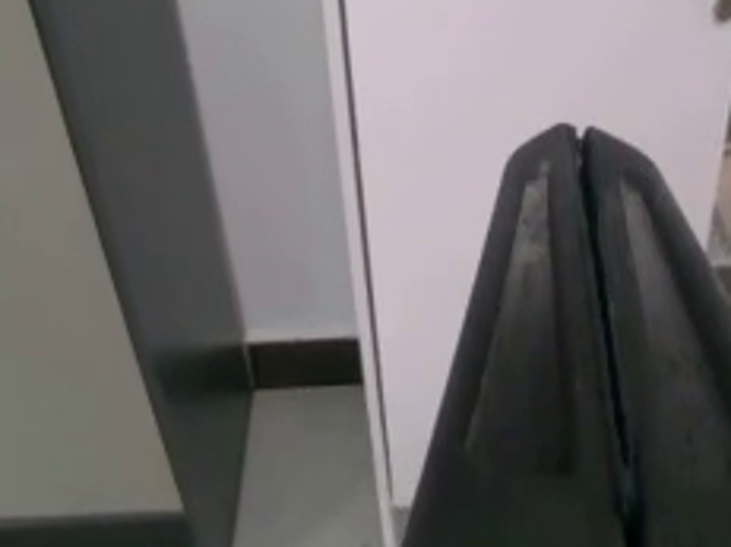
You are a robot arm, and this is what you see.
Assess if the white cabinet at pixel column 549, row 99 is at a larger distance from the camera than the spot at column 311, row 197. (yes/no)
no

Could you check which is nearer to the camera, the spot at column 444, row 26 or the spot at column 216, row 504? Use a full sentence.
Between the spot at column 216, row 504 and the spot at column 444, row 26, the nearer to the camera turns out to be the spot at column 444, row 26.

Is the camera more than 200 cm away from the spot at column 17, row 352? (yes/no)
no

Does the camera see the spot at column 7, row 115 at a greater distance than the spot at column 210, row 346? (yes/no)
no

What's the spatial distance between the spot at column 17, row 352 and the white cabinet at pixel column 549, row 99? Use a full sentence.
A straight line from the spot at column 17, row 352 to the white cabinet at pixel column 549, row 99 would be 42.0 cm long.

I'd like the distance from the camera to the spot at column 216, row 314. Use a full sentence.
The photo places the spot at column 216, row 314 at a depth of 101.6 cm.

How far does the spot at column 7, row 115 sit from the spot at column 444, row 26? Use a full sentence.
Between the spot at column 444, row 26 and the spot at column 7, row 115, the distance is 26.2 cm.

